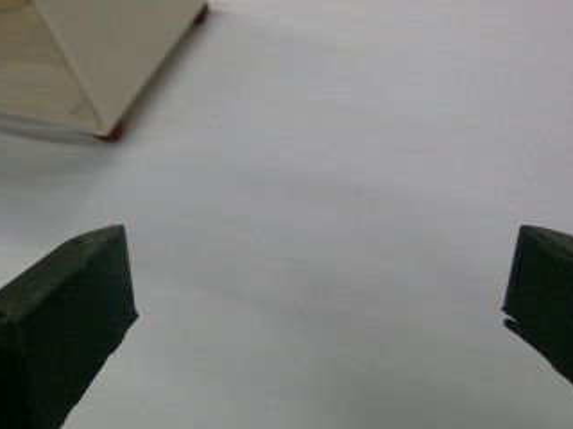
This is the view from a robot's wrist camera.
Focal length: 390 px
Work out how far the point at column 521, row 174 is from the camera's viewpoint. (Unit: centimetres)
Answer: 18.6
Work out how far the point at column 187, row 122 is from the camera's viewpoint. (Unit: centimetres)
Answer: 22.7
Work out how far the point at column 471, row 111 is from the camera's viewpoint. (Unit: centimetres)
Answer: 21.2
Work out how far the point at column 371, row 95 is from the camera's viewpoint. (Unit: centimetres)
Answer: 22.8
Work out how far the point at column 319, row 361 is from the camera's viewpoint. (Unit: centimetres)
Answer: 14.5
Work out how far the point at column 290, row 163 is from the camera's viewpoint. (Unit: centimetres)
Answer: 20.3
